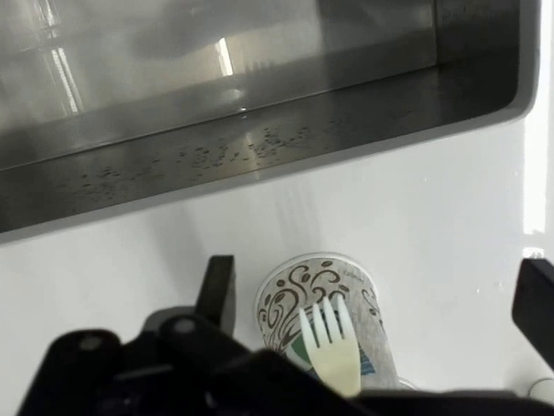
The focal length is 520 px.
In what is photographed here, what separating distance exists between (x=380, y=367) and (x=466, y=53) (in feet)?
0.915

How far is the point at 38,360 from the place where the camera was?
0.370 m

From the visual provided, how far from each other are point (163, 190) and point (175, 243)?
3.7 centimetres

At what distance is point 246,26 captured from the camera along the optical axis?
1.476 feet

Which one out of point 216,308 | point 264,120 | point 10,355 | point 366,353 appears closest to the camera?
point 216,308

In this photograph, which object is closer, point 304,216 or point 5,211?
point 304,216

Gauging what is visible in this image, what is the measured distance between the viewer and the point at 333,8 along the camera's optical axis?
45.1 cm

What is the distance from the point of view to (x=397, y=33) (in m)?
0.464

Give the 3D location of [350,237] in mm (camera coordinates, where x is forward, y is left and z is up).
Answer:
(351, -50, -20)

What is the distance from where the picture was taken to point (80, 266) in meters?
0.340

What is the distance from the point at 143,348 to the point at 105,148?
0.392 meters

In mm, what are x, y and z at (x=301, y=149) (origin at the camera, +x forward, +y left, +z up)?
(367, -17, 41)

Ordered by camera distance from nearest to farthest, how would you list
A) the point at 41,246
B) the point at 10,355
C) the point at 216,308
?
the point at 216,308, the point at 41,246, the point at 10,355

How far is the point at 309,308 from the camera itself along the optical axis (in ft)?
1.047

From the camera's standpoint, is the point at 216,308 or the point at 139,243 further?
the point at 139,243

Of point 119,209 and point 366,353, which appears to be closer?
point 366,353

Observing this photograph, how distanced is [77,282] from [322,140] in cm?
19.3

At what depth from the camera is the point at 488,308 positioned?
394mm

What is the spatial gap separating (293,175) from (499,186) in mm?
139

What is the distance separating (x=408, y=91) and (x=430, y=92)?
0.072 feet

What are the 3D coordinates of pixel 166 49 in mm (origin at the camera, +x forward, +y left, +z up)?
(451, 94, 136)

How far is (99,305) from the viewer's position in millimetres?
354

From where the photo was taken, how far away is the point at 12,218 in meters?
0.365
